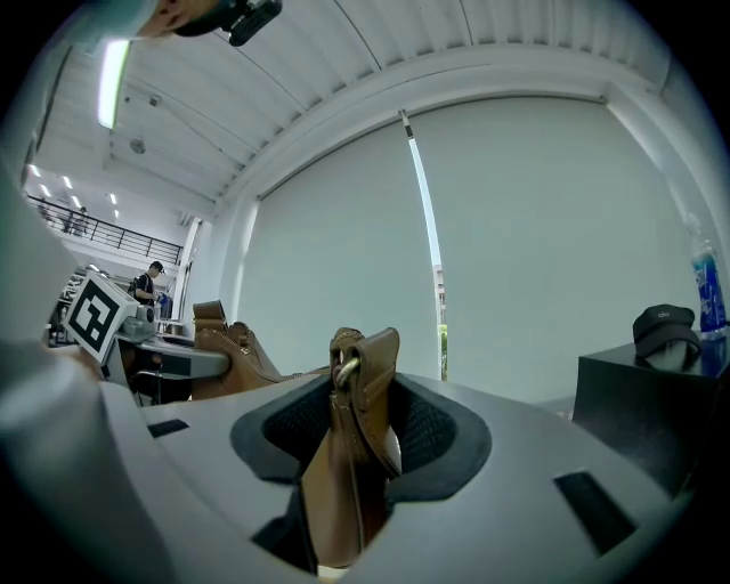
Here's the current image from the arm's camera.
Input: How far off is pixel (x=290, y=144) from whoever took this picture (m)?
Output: About 1.225 metres.
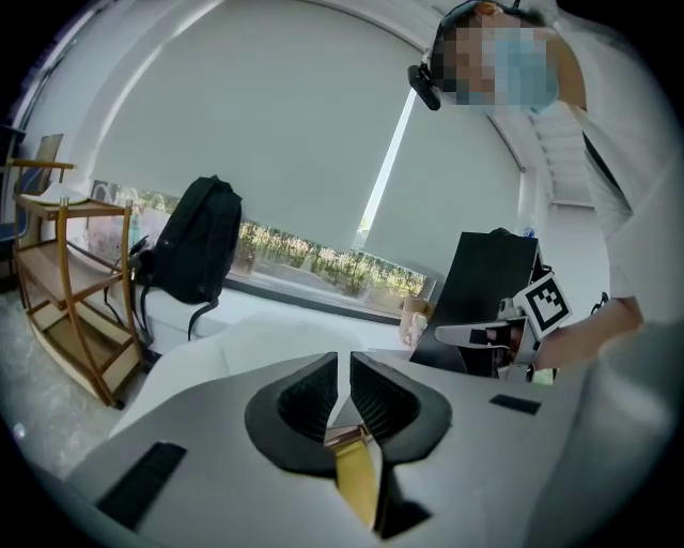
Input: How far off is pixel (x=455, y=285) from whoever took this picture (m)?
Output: About 0.644 metres.
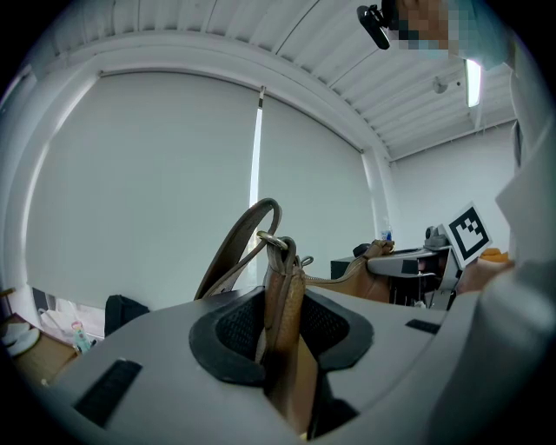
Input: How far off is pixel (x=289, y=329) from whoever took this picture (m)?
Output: About 0.082 metres.
